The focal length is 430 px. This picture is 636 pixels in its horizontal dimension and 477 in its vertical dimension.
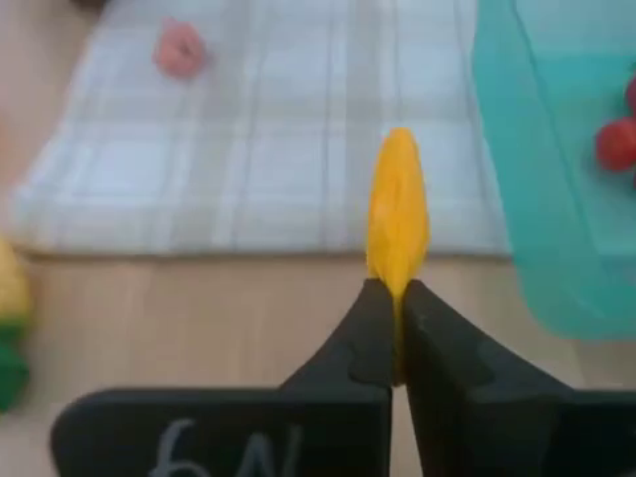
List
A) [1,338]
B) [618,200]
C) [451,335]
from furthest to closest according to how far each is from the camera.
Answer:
[618,200], [1,338], [451,335]

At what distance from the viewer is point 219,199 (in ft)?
0.69

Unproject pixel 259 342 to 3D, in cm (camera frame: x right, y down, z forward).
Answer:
(-2.5, 4.4, 18.5)

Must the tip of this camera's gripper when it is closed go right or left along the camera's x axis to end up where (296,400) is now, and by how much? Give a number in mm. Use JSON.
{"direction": "left", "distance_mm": 19}

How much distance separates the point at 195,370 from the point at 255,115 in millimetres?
133

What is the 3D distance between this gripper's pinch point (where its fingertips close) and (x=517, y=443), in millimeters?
67

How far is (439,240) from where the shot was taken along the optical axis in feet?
0.64

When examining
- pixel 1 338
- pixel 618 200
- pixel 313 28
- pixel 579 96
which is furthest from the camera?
pixel 313 28

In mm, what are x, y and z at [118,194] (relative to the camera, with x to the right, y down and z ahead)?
(-97, -22, 215)

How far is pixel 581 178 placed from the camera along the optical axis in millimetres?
208

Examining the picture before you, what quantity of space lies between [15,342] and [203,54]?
17.5 centimetres

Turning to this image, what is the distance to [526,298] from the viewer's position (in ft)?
0.59

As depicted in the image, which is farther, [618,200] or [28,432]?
[618,200]

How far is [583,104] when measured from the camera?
0.749 feet

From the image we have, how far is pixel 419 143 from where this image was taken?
22.0cm

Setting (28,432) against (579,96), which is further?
(579,96)

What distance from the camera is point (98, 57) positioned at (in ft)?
0.85

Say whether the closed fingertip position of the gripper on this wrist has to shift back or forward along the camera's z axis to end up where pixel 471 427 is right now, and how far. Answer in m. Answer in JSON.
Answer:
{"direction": "back", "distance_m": 0.055}

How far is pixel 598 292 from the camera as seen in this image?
12.9 cm

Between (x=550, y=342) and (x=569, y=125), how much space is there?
0.12m

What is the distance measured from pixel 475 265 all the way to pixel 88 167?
0.645ft

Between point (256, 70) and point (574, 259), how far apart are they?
0.640ft

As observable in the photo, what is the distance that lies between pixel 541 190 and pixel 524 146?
0.02 m

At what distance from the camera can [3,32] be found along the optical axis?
0.28 m

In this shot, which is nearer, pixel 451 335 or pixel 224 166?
pixel 451 335

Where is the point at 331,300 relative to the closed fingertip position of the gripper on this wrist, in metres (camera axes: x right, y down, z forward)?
(-0.011, 0.009, 0.083)

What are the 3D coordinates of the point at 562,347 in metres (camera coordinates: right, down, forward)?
(0.104, 0.046, 0.175)
